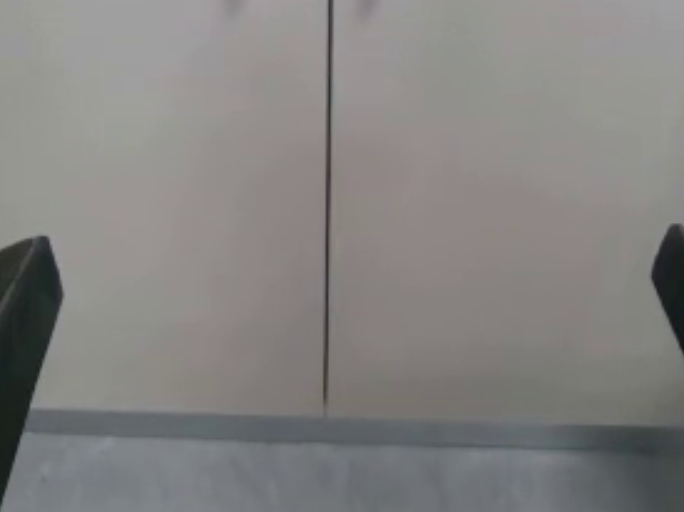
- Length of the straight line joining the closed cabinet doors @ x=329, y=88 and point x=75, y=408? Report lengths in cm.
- ~43.1 centimeters
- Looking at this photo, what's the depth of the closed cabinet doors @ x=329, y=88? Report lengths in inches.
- ~21.7 inches
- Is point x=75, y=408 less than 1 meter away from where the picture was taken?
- yes
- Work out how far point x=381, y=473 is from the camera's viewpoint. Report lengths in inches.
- ~34.0 inches
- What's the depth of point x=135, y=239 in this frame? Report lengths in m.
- ~0.638 meters
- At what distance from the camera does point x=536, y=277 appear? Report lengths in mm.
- ~662 millimeters
